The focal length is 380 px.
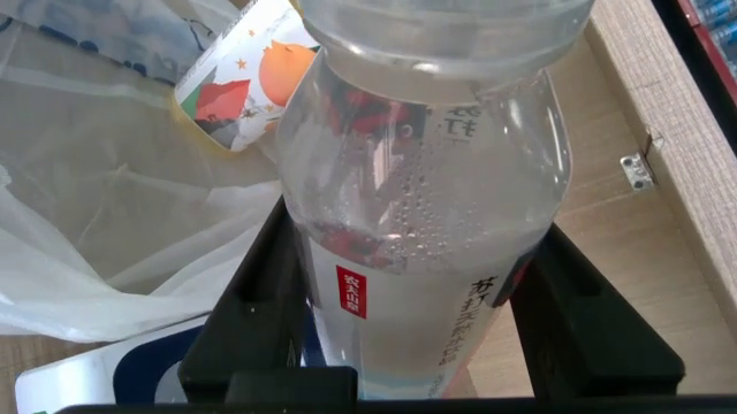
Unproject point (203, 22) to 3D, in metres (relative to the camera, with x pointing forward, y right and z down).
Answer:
(0.270, -0.119, -0.132)

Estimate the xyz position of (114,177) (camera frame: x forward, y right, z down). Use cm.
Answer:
(21.5, -14.6, -1.5)

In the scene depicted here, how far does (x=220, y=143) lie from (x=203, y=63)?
0.05 m

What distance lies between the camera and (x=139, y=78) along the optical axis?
24.5 cm

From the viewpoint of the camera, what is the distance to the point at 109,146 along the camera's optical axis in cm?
21.9

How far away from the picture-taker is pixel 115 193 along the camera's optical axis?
8.37 inches

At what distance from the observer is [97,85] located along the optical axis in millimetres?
224

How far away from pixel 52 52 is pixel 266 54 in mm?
122

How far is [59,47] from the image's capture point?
0.21 metres

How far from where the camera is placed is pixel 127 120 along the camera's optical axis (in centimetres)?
23.1

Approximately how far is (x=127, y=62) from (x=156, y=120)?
0.04 m

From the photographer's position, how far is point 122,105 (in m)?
0.23

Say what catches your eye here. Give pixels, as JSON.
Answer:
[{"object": "bottle", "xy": [426, 196]}, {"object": "scanner", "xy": [69, 385]}]

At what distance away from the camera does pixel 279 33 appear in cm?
20.1

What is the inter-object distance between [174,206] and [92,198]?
0.142 ft
